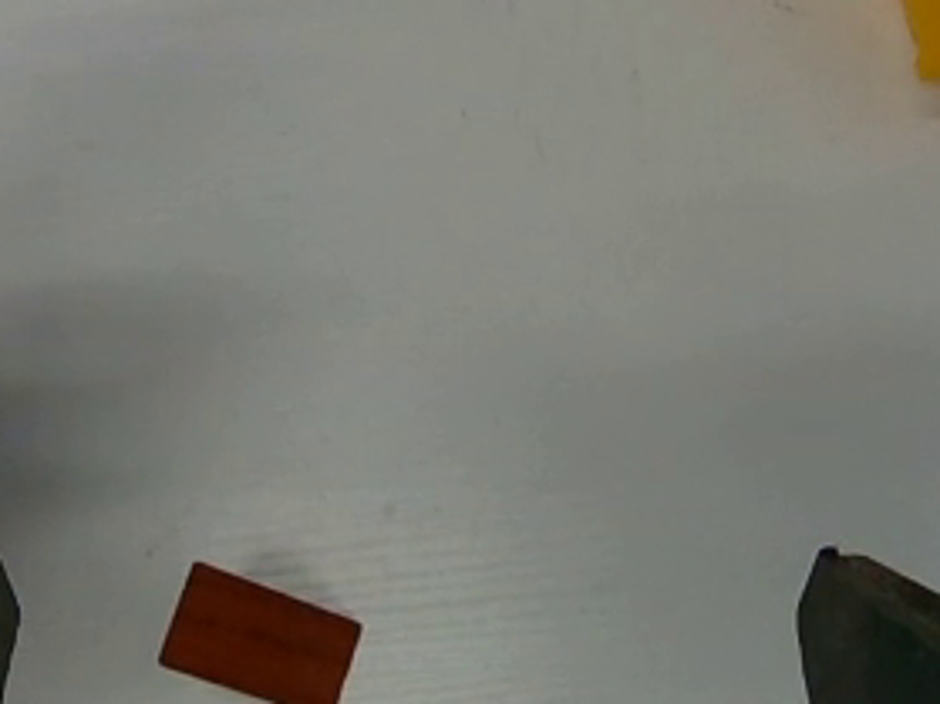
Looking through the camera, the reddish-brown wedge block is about 36.5 cm away.
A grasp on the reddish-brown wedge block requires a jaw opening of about 2.8 cm.
